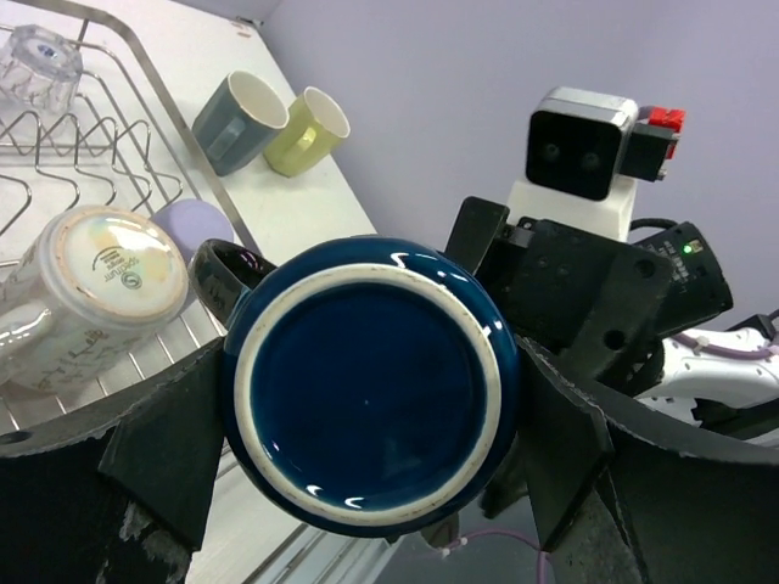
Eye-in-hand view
Query: Relative to the white mug, is steering to the right a move toward or away from it?
Result: away from
Query: If the wrist rolled 180 degrees so the camera is upside down, would the white mug show up to the right or left of the dark blue cup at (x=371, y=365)?
Result: right
Query: Sorting items by how far they are from the camera, farthest first, does the dark blue cup come after the white mug?
Result: yes
